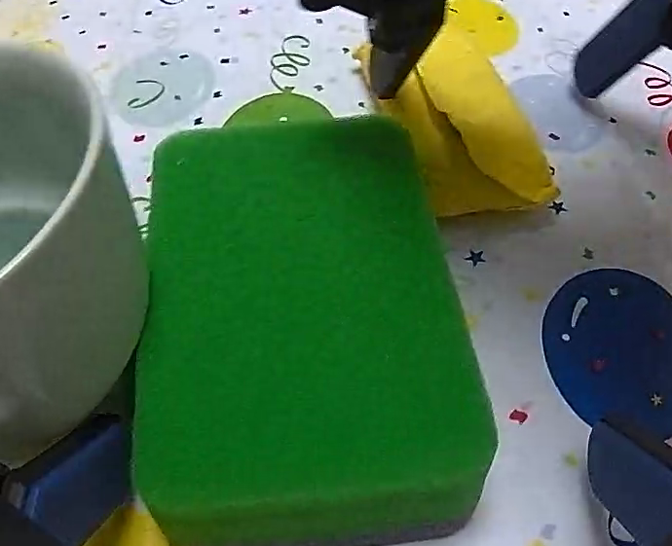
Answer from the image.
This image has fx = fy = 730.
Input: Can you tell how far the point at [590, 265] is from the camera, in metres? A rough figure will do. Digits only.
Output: 0.20
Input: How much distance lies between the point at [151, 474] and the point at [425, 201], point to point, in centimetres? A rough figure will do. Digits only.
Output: 9
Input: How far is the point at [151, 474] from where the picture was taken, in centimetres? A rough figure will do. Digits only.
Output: 13
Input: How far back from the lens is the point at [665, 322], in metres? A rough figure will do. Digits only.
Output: 0.18
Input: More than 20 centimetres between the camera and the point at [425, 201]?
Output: No
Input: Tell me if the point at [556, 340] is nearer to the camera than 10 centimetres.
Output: No
